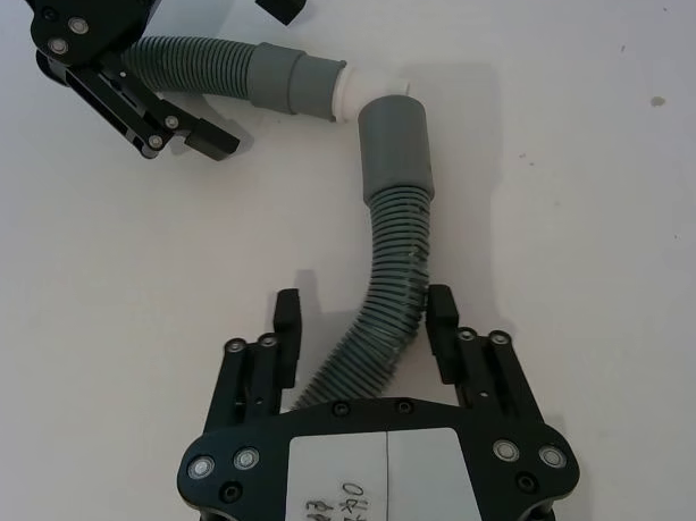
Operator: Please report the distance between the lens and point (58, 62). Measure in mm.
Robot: 134 millimetres
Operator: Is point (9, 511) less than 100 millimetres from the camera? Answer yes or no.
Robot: no
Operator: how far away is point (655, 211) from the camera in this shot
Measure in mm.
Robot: 143 millimetres
